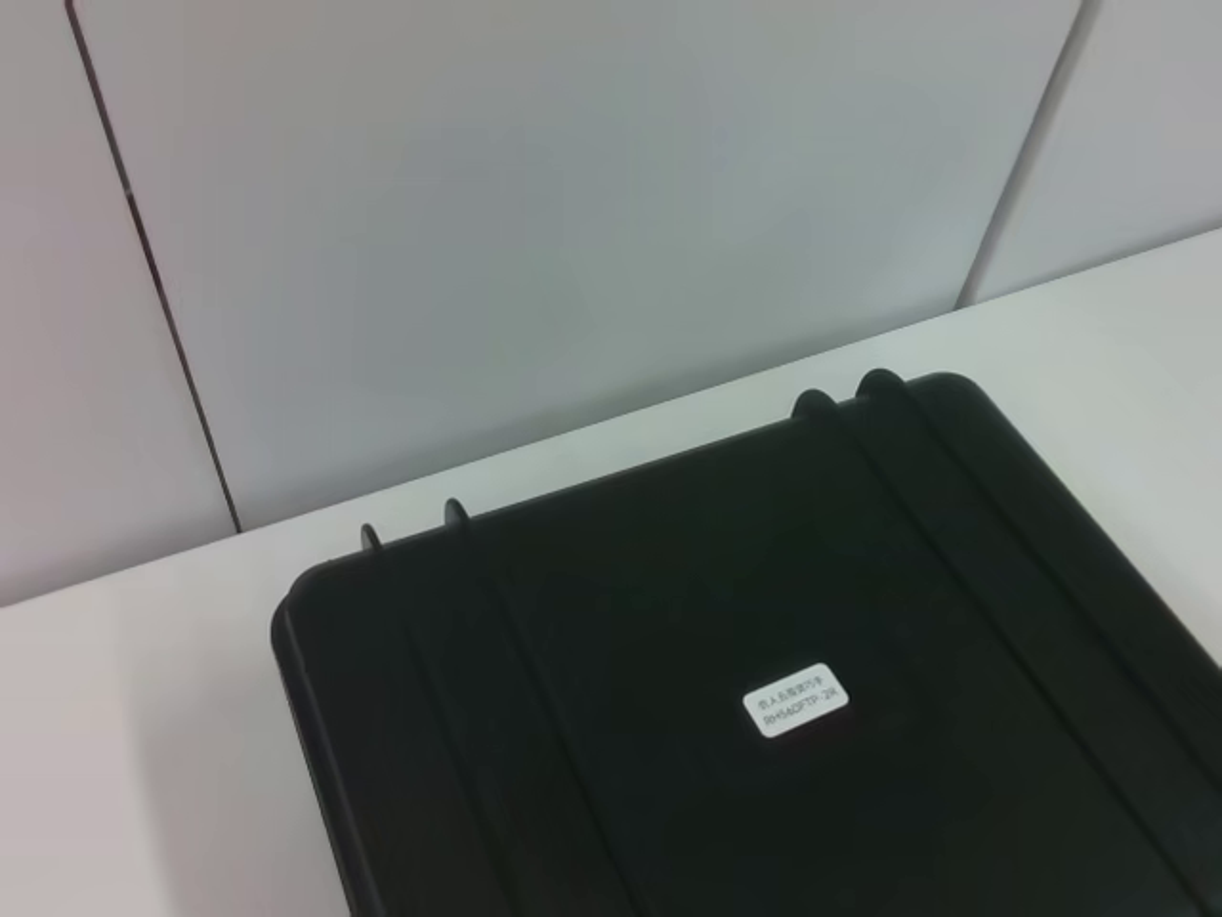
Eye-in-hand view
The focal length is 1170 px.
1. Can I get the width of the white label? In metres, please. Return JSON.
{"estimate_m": 0.014}
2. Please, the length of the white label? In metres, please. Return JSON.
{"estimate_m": 0.029}
